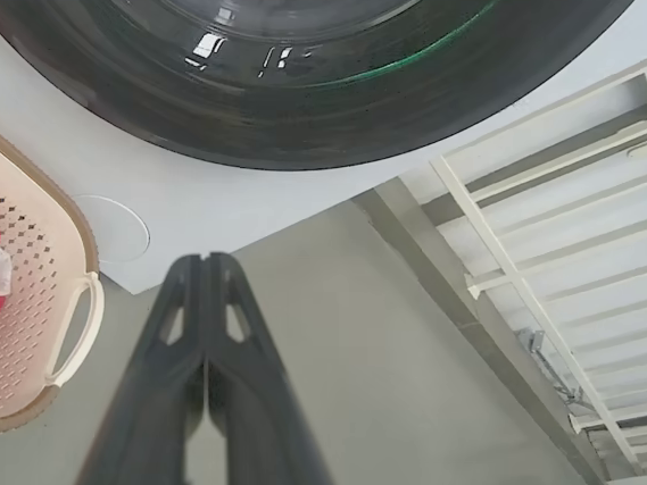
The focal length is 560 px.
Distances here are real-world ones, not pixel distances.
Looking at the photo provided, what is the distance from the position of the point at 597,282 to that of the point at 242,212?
5.766 ft

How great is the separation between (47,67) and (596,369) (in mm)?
2365

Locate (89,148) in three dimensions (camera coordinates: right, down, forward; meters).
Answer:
(-0.221, -0.089, 0.496)

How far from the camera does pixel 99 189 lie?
0.534 metres

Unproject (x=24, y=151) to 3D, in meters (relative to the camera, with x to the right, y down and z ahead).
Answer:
(-0.288, -0.088, 0.493)

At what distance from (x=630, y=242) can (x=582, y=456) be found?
108.8cm

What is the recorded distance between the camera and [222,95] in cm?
43.0

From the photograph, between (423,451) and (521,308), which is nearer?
(423,451)

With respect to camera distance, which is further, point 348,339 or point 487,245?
point 487,245

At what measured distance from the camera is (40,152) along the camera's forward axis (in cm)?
49.7

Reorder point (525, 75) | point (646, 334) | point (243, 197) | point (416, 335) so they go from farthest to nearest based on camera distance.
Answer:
point (646, 334) > point (416, 335) > point (243, 197) > point (525, 75)

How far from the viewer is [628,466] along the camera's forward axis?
104.25 inches

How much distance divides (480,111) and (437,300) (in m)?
1.525

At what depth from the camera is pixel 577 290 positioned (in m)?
2.069

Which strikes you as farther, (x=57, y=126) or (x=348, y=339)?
(x=348, y=339)

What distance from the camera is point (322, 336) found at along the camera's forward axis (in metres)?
1.128

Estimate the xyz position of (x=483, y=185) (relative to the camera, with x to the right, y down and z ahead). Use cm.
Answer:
(48.3, -17.5, 183.9)

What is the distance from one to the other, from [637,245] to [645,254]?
0.162 ft

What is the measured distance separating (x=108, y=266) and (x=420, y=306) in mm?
1261

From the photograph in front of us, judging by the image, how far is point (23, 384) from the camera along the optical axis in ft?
1.317

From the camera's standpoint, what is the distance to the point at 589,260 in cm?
198.3

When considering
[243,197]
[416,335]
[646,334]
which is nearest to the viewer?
[243,197]

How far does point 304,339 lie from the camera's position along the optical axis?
1056 mm
